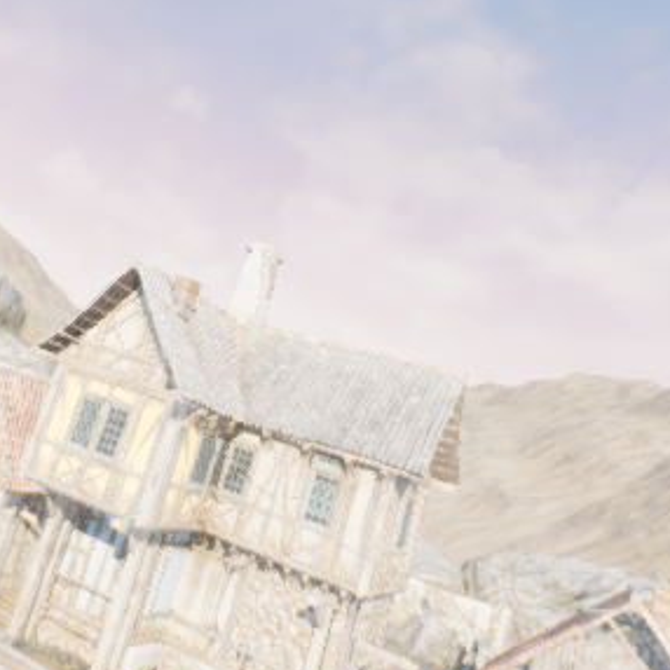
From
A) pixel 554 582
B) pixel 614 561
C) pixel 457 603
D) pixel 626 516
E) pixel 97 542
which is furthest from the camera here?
pixel 626 516

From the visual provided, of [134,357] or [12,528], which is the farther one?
[12,528]

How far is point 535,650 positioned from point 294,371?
8.95 m

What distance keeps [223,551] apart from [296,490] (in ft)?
9.18

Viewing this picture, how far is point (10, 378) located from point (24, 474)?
444 centimetres

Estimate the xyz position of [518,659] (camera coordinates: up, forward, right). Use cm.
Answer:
(-654, 1757, 362)

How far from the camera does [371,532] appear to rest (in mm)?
19651

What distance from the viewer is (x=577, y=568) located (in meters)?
42.7

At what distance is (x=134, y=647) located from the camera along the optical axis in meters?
19.7

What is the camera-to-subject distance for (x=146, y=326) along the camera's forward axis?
19.2m

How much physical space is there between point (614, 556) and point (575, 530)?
960 centimetres

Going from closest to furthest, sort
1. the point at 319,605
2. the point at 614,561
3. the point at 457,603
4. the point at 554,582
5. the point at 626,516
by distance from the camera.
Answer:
the point at 319,605 → the point at 457,603 → the point at 554,582 → the point at 614,561 → the point at 626,516

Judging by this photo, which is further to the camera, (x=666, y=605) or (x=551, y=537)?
(x=551, y=537)

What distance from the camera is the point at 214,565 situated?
69.5 feet

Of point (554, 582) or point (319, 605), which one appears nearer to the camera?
point (319, 605)

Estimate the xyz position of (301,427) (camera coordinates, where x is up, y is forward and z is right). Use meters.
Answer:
(-2.30, 20.52, -1.05)

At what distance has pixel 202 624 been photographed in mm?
20913

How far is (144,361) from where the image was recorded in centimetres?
1900

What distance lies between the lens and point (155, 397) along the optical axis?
18.7 meters

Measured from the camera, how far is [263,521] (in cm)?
2044

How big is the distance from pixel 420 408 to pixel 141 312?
7814 millimetres

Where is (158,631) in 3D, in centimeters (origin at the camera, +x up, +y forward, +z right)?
(-764, 2082, -484)

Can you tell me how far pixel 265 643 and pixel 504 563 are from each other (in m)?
22.9
